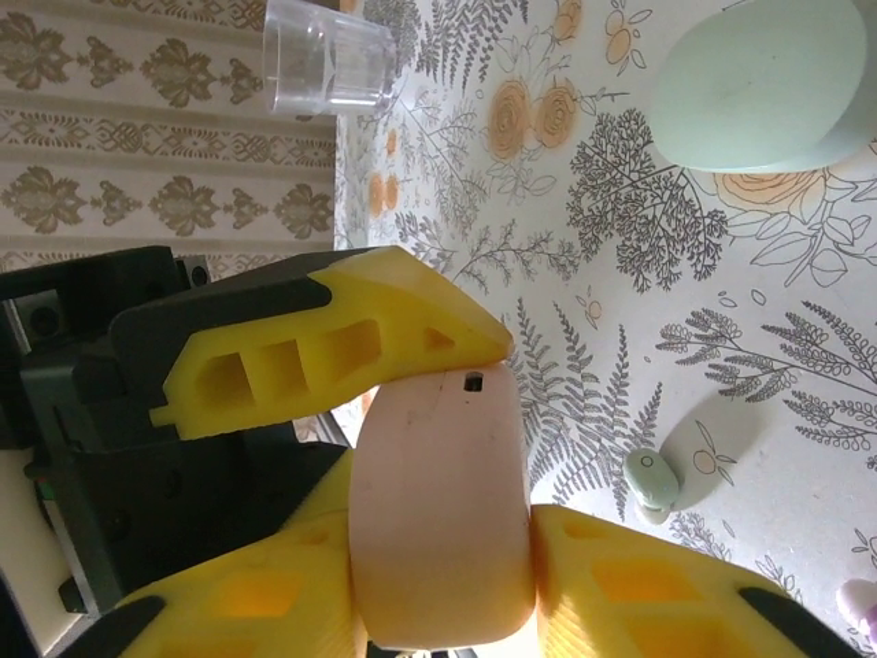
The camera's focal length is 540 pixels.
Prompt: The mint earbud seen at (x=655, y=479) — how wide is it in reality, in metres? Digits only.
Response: 0.015

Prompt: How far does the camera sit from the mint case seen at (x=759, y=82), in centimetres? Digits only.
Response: 12.8

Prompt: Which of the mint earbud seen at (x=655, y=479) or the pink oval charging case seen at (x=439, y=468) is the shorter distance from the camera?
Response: pink oval charging case

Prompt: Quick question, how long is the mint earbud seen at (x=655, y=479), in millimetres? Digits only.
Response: 25

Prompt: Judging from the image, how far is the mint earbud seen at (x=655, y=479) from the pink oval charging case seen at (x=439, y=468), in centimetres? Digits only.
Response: 13.2

